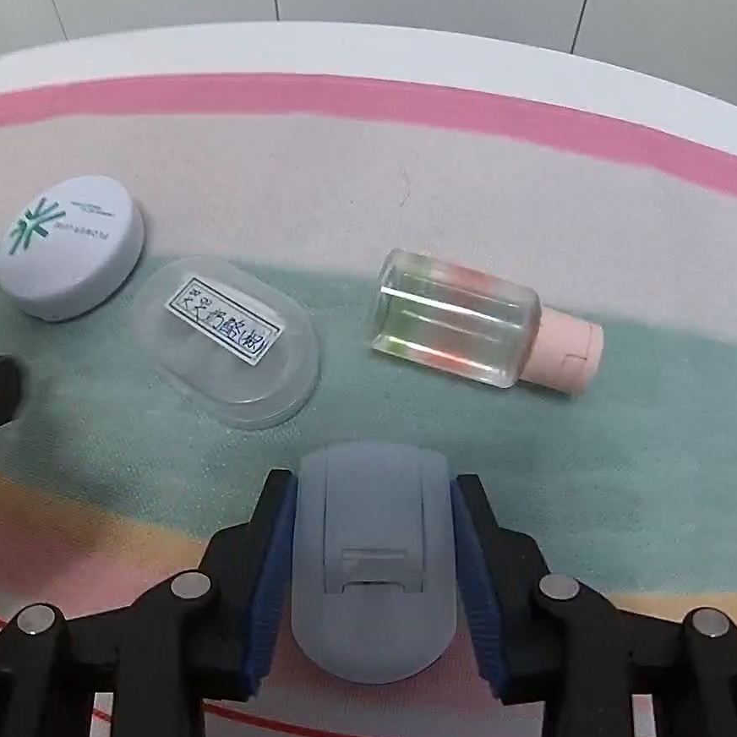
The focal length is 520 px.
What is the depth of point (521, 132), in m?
0.197
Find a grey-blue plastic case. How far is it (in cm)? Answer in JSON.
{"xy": [370, 566], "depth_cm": 11.0}
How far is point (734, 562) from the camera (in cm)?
11.6
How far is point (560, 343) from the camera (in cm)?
12.6
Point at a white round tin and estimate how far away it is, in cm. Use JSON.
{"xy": [73, 256], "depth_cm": 14.7}
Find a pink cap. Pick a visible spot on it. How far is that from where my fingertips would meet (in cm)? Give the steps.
Where the fingertips would meet: at (371, 499), depth ~ 12.9 cm
Pink cap: at (564, 352), depth ~ 12.6 cm
Ahead = object depth - fingertip depth = 12.6 - 12.9 = -0.3 cm
Right of the fingertips ~ 4.9 cm
Down from the fingertips ~ -3.8 cm
Straight-line distance = sqrt(ahead**2 + right**2 + down**2) = sqrt((-0.3)**2 + 4.9**2 + (-3.8)**2) = 6.2 cm
